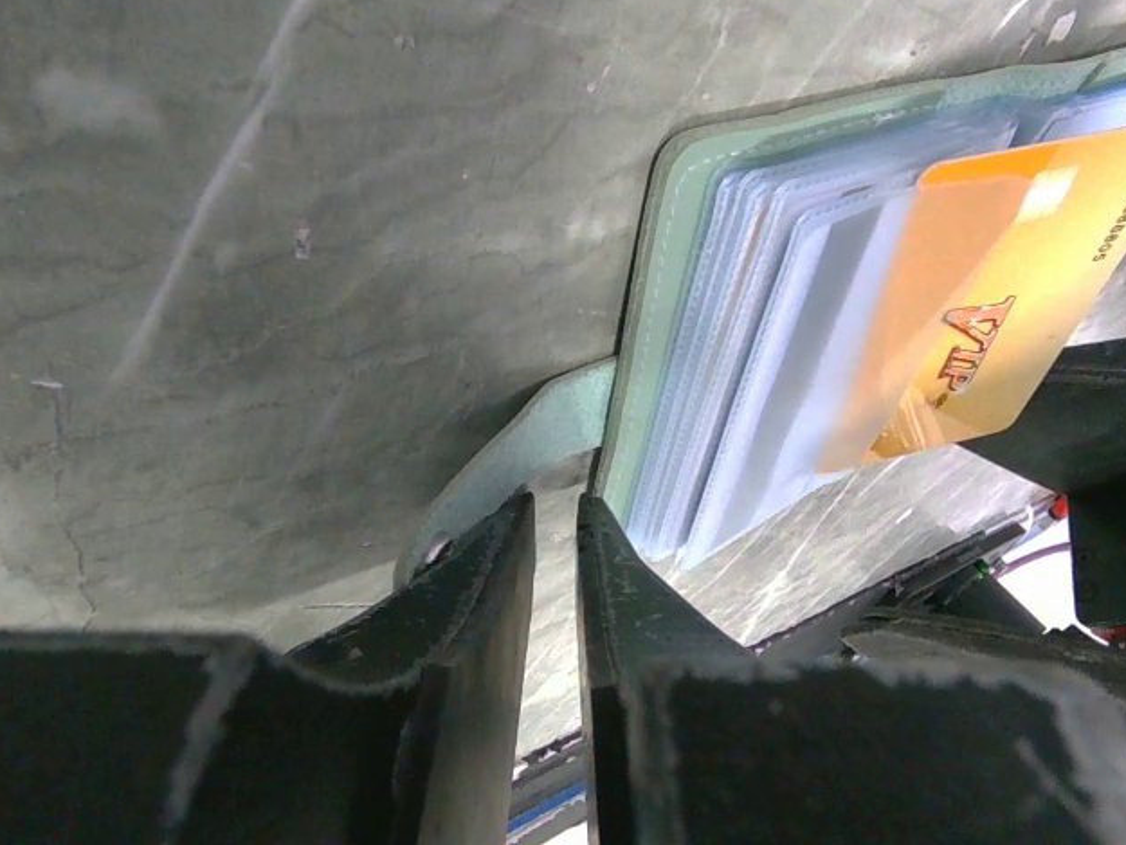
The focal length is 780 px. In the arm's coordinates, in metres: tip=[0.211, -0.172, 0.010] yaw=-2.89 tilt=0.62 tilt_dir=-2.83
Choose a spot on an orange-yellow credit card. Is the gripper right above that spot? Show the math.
Orange-yellow credit card: pixel (1099, 177)
Spot straight below the gripper: (542, 494)
Gap right in the image ≈ 0.093 m
Gap up in the image ≈ 0.054 m
Image right, in the arm's axes = (cos(yaw), sin(yaw)) = (cos(-2.89), sin(-2.89)) = (-0.969, -0.249)
Image up, in the arm's axes = (-sin(yaw), cos(yaw)) = (0.249, -0.969)
Move = gap right × image right + gap up × image up = 0.093 × (-0.969, -0.249) + 0.054 × (0.249, -0.969) = (-0.077, -0.075) m
Target = tip + move = (0.211, -0.172) + (-0.077, -0.075) = (0.134, -0.247) m
Distance to move = √((-0.077)² + (-0.075)²) = 0.107 m
Lined up (within 0.02 m)? 0.107 ≥ 0.02, so no
